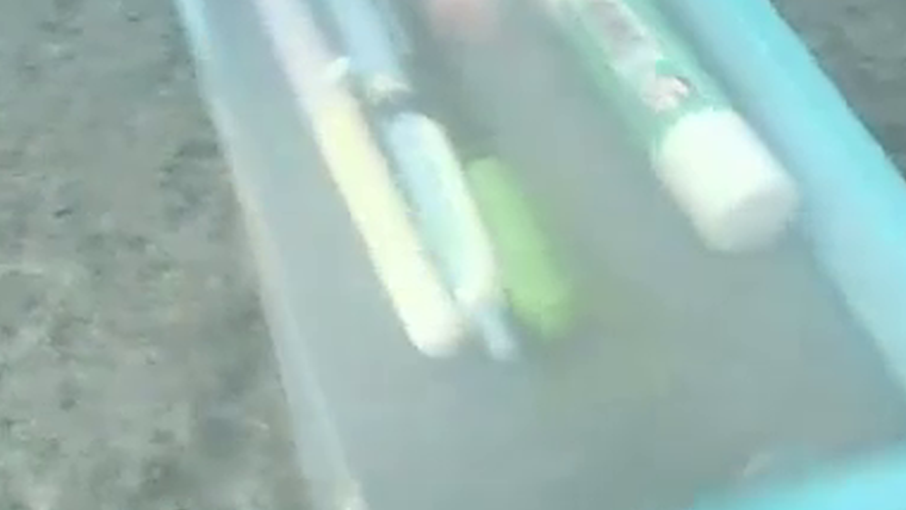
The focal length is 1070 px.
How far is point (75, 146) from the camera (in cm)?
24.2
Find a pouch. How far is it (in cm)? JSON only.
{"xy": [623, 413], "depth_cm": 19.2}
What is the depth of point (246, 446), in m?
0.201
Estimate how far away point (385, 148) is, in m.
0.226
